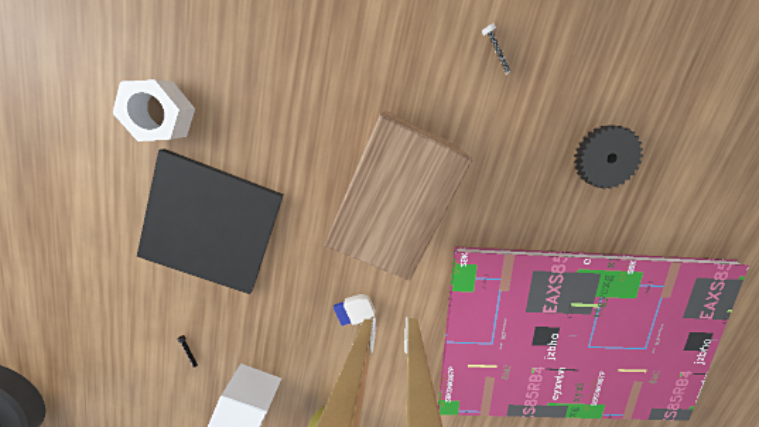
To aim the arm at the block at pixel 243,403, jog it 13 centimetres to the left and 13 centimetres down.
The side offset from the fingertips to the gear at pixel 616,161 works out to 17 centimetres to the right.
Lining the jaws up with the block at pixel 397,195 requires a translation of 0 centimetres to the right and 5 centimetres up.
